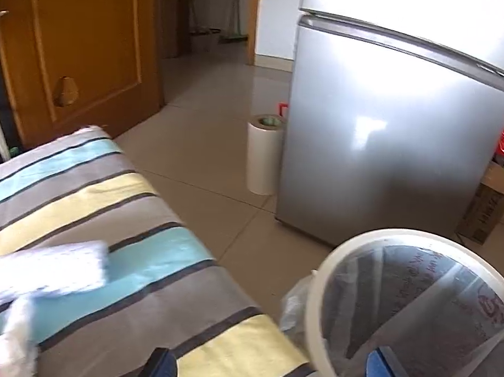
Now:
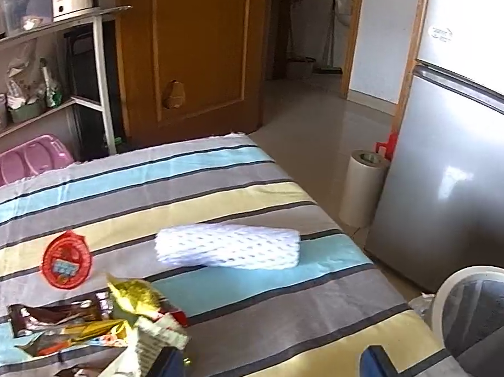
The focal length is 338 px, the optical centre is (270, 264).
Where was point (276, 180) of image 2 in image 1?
[113, 174]
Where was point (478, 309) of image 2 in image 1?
[385, 280]
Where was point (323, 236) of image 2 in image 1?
[150, 235]
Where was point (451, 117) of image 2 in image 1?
[349, 65]
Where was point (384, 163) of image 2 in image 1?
[284, 124]
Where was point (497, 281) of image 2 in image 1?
[403, 245]
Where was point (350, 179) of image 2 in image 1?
[251, 146]
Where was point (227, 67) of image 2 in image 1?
[119, 52]
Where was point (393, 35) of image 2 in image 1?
out of view
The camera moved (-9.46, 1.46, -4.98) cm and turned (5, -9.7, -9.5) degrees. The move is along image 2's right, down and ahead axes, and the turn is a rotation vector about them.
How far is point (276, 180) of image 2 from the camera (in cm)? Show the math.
In image 1: (113, 174)
Lens distortion: too large to triangulate
Estimated depth ≈ 38.4 cm
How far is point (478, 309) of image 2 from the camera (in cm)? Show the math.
In image 1: (385, 280)
Lens distortion: too large to triangulate
Estimated depth ≈ 38.9 cm
